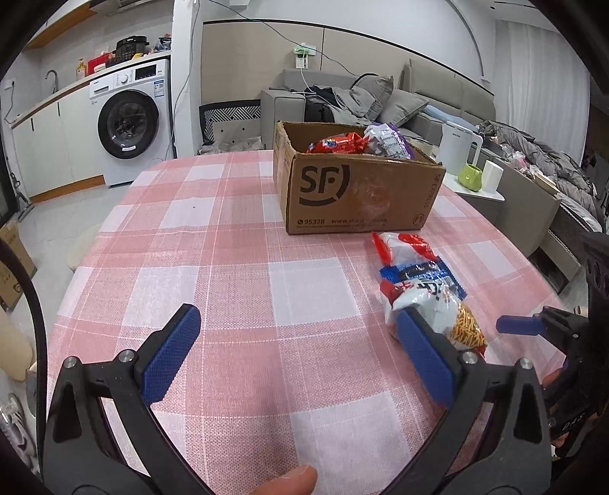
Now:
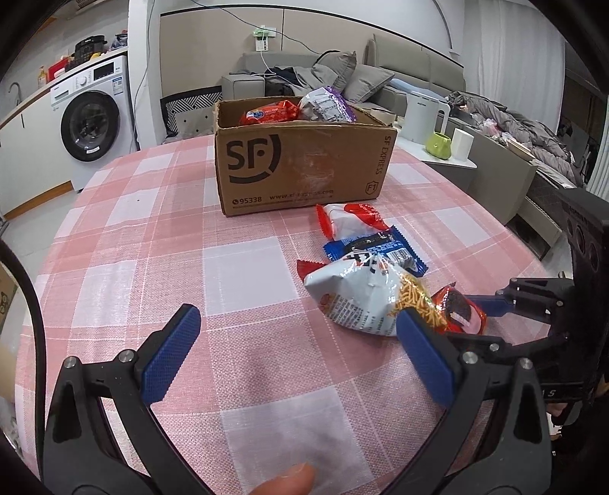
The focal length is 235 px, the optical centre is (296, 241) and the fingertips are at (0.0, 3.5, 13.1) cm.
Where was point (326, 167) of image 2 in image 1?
[384, 198]
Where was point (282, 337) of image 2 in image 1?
[346, 348]
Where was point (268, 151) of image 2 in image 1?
[338, 179]
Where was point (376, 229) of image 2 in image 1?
[425, 258]
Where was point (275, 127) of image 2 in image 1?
[347, 158]
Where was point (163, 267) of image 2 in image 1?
[228, 277]
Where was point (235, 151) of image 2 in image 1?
[309, 175]
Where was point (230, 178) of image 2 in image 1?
[300, 199]
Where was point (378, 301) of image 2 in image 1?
[439, 324]
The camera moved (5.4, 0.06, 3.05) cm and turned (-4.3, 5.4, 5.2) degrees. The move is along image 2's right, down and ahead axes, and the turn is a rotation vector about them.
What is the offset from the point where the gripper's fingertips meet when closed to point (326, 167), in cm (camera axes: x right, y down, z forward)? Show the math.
In image 1: (384, 198)
Lens distortion: too large to triangulate
Estimated depth: about 30.5 cm
Right of the camera: about 4.0 cm
Down from the camera: about -10.0 cm
Offset = (right, down, depth) - fingertips = (4.0, -10.0, 30.5) - (0.0, 3.5, 13.1) = (4.0, -13.5, 17.4) cm
If I closed now, would that point be between the fingertips? no
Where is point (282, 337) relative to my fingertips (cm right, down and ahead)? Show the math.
In image 1: (346, 348)
Lens distortion: too large to triangulate
Estimated depth: about 21.0 cm
Right of the camera: about -1.4 cm
Down from the camera: about 9.2 cm
Offset = (right, down, depth) - fingertips = (-1.4, 9.2, 21.0) - (0.0, 3.5, 13.1) = (-1.4, 5.7, 7.9) cm
If I closed now, would that point be between the fingertips? no
